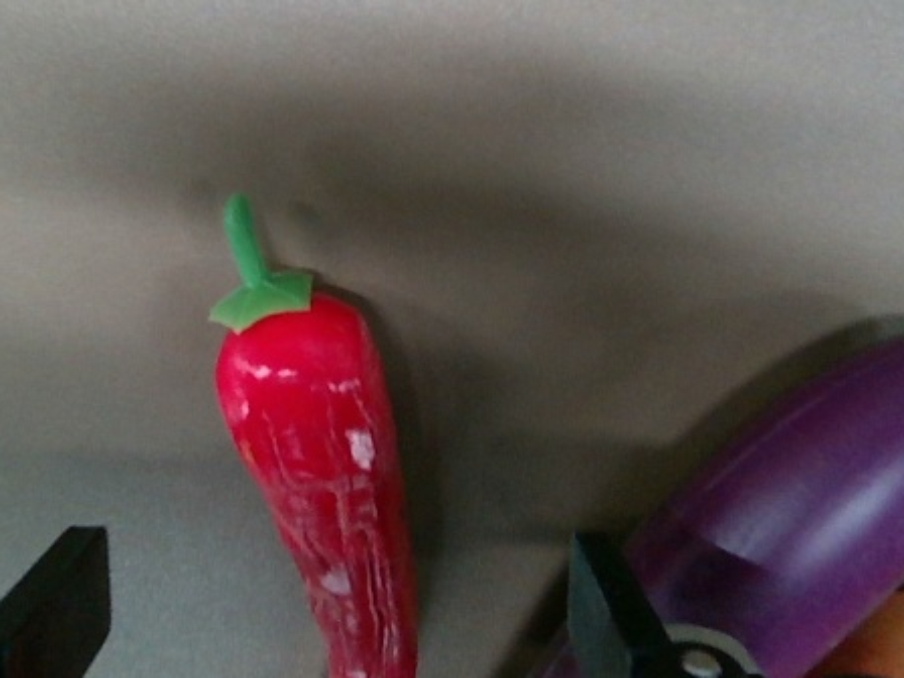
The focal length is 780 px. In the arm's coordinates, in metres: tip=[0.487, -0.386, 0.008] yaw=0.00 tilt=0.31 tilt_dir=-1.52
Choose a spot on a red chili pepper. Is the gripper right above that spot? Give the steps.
Red chili pepper: at (323, 505)
Going straight down, the gripper lands at: (342, 546)
Offset right in the picture: about -0.002 m
Offset up in the picture: about 0.020 m
Picture right, in the arm's axes = (cos(yaw), sin(yaw)) = (cos(0.00), sin(0.00)) = (1.000, 0.000)
Picture up, in the arm's axes = (-sin(yaw), cos(yaw)) = (0.000, 1.000)
Move = offset right * picture right + offset up * picture up = -0.002 * (1.000, 0.000) + 0.020 * (0.000, 1.000) = (-0.002, 0.020) m
Goal = tip + move = (0.487, -0.386) + (-0.002, 0.020) = (0.485, -0.366) m
Distance to move = sqrt((-0.002)^2 + 0.020^2) = 0.02010 m
Lined up (within 0.02 m)? 0.02010 >= 0.02, so no
